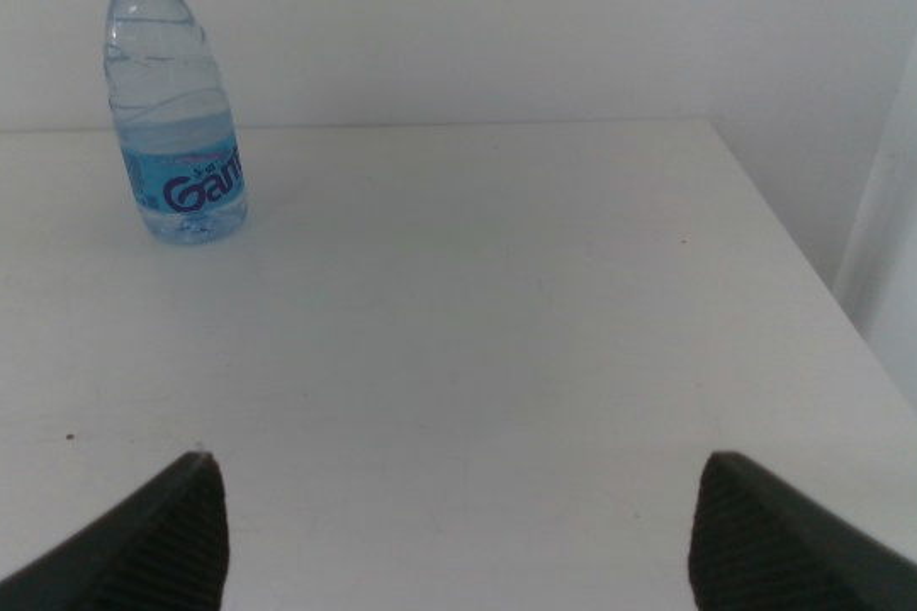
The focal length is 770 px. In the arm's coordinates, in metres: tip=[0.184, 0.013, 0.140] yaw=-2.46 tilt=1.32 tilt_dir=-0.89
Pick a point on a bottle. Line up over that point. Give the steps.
Bottle: pixel (168, 95)
Spot straight below the gripper: below the picture
Gap right in the picture ≈ -0.147 m
Gap up in the picture ≈ 0.334 m
Picture right, in the arm's axes = (cos(yaw), sin(yaw)) = (cos(-2.46), sin(-2.46)) = (-0.777, -0.630)
Picture up, in the arm's axes = (-sin(yaw), cos(yaw)) = (0.630, -0.777)
Move = gap right × picture right + gap up × picture up = -0.147 × (-0.777, -0.630) + 0.334 × (0.630, -0.777) = (0.325, -0.167) m
Target = tip + move = (0.184, 0.013) + (0.325, -0.167) = (0.509, -0.154) m
Length of the move = √(0.325² + (-0.167)²) = 0.365 m
Lined up before the move (within 0.02 m)? 0.365 ≥ 0.02, so no
